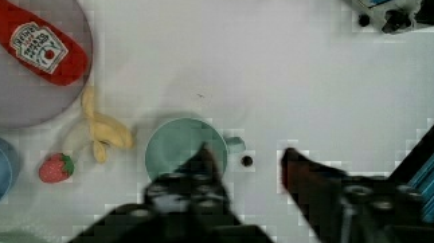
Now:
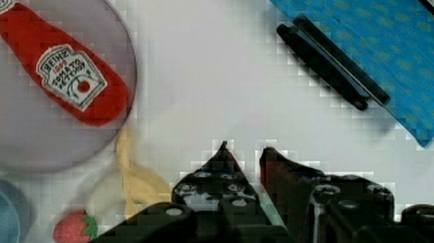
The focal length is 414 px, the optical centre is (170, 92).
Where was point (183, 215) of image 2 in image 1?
on the gripper
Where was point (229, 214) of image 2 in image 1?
on the gripper
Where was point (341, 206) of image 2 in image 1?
on the gripper
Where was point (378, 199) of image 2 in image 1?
on the gripper
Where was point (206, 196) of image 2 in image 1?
on the gripper
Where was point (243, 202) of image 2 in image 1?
on the gripper
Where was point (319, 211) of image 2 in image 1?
on the gripper
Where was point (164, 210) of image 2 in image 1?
on the gripper
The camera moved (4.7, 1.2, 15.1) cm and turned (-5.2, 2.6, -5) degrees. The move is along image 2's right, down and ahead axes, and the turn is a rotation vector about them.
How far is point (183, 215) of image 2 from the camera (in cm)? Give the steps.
Same point in image 1: it moves with the camera, so can't triangulate
Depth by eye ≈ 10.8 cm
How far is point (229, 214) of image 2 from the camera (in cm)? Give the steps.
Same point in image 1: it moves with the camera, so can't triangulate
Depth by eye ≈ 10.4 cm
